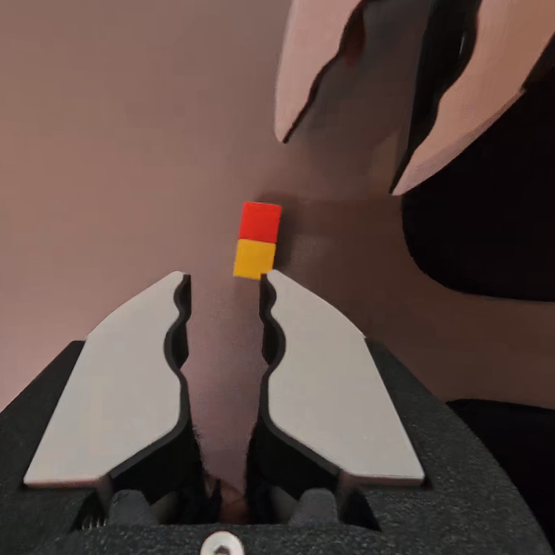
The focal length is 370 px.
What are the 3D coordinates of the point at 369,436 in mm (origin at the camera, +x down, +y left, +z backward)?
(30, -17, -71)

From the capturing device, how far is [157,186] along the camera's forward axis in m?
0.215

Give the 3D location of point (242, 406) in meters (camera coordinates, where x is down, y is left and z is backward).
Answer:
(0.080, 0.023, -0.221)

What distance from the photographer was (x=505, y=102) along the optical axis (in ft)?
0.514

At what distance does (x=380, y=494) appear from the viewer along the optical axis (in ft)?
0.203

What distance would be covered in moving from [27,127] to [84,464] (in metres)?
0.227

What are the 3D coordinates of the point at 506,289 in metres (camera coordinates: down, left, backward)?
(0.008, -0.118, -0.216)

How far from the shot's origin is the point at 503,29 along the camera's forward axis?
14.6 cm

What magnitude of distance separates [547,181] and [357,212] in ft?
0.292

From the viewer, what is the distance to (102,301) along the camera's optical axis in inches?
8.41

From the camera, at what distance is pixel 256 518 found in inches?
8.70

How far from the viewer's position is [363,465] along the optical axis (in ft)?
0.216

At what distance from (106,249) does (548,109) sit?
243 mm

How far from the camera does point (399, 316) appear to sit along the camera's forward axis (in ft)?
0.743

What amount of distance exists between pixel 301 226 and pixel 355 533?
182 mm

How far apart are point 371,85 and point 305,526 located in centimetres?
22.6

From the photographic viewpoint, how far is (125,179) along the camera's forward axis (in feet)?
0.700
